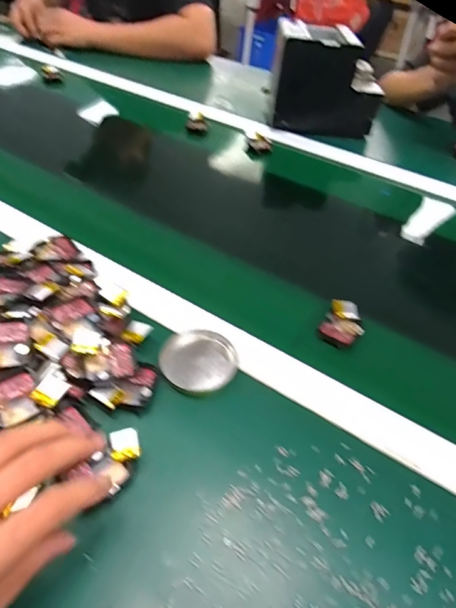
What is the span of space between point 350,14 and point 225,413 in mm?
2758

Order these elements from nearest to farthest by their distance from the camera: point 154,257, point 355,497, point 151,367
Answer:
1. point 355,497
2. point 151,367
3. point 154,257

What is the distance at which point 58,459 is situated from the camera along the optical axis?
24.6cm

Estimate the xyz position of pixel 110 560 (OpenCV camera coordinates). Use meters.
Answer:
(-0.076, 0.166, 0.281)

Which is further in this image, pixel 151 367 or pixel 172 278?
pixel 172 278

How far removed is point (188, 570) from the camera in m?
0.278

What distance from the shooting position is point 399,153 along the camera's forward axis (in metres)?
0.791

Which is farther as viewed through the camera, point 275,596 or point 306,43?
point 306,43

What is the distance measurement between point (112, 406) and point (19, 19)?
109.5cm

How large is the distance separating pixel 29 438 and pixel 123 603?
0.386ft

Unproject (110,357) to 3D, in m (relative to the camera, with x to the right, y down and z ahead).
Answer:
(-0.096, 0.043, 0.357)

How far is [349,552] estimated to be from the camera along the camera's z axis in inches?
11.36

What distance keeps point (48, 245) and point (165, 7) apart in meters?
0.910

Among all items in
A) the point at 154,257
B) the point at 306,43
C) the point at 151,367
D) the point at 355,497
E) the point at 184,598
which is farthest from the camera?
the point at 154,257

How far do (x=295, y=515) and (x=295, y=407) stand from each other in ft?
0.280

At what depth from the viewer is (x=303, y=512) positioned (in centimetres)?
30.5

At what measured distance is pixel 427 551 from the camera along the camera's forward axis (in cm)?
29.3

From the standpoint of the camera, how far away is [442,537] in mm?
299

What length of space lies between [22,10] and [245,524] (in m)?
1.201

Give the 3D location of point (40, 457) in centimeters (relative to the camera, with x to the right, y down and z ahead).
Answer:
(-10.3, 8.4, 23.9)

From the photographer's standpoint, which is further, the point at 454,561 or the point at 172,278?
the point at 172,278

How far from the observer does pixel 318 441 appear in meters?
0.342

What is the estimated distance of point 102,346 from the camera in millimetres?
357
